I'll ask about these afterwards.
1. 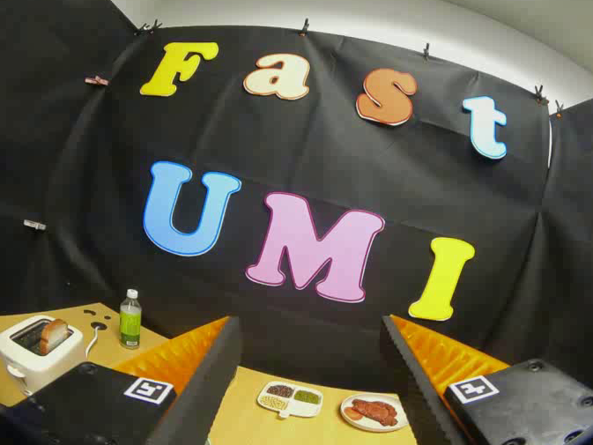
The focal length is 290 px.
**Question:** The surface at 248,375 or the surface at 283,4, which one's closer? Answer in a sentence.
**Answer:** Between the surface at 283,4 and the surface at 248,375, the one more in the foreground is the surface at 248,375.

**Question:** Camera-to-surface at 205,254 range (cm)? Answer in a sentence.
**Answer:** The surface at 205,254 has a depth from the camera of 84.0 centimetres.

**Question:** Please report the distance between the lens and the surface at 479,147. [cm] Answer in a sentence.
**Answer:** The surface at 479,147 lies at roughly 81.3 centimetres from the camera.

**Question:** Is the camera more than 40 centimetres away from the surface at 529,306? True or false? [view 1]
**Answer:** true

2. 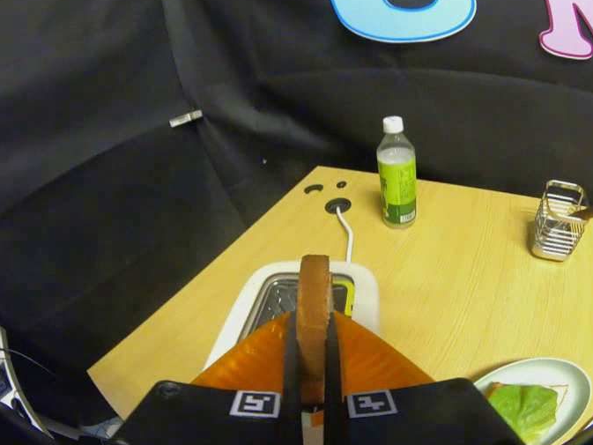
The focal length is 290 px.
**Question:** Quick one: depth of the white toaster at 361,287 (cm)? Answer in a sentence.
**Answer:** From the viewpoint of this photo, the white toaster at 361,287 is 21.4 centimetres away.

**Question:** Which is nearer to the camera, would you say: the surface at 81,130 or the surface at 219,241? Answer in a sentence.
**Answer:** Looking at the surface at 81,130 and the surface at 219,241, the camera sits closer to the surface at 81,130.

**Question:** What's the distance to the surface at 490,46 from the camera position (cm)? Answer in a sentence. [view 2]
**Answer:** Measured from the camera, the surface at 490,46 is 31.6 centimetres away.

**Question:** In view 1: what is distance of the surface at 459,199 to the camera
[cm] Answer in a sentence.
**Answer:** The range from the camera to the surface at 459,199 is 79.3 centimetres.

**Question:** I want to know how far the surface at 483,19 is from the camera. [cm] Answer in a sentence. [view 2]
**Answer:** The surface at 483,19 lies at roughly 28.4 centimetres from the camera.

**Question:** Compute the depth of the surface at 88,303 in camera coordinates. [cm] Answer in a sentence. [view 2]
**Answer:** The surface at 88,303 has a depth from the camera of 65.6 centimetres.

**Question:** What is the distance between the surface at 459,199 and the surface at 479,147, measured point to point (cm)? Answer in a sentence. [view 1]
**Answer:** The direct distance between the surface at 459,199 and the surface at 479,147 works out to 24.5 centimetres.

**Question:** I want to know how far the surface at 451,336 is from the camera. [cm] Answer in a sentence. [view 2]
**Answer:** The z-distance from the camera to the surface at 451,336 is 29.8 centimetres.

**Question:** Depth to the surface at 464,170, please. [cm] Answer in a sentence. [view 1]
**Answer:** The estimated depth of the surface at 464,170 from the camera is 80.2 centimetres.

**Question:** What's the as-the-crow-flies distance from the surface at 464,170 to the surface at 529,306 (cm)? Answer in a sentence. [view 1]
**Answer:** Going straight from the surface at 464,170 to the surface at 529,306 covers 60.0 centimetres.

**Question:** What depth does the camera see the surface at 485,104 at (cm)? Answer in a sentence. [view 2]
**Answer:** The camera sees the surface at 485,104 at a depth of 40.5 centimetres.

